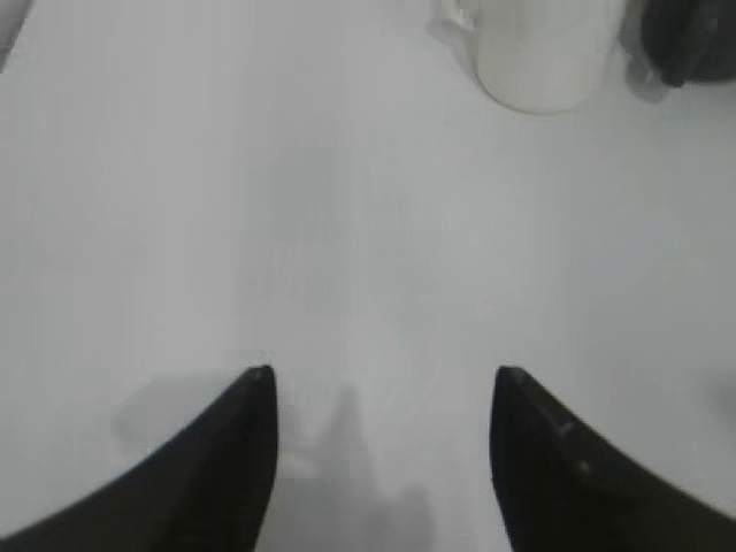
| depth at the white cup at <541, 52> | 14 in |
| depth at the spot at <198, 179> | 15 in |
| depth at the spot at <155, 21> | 18 in |
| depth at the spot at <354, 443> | 11 in |
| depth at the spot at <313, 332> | 12 in |
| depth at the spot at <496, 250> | 13 in |
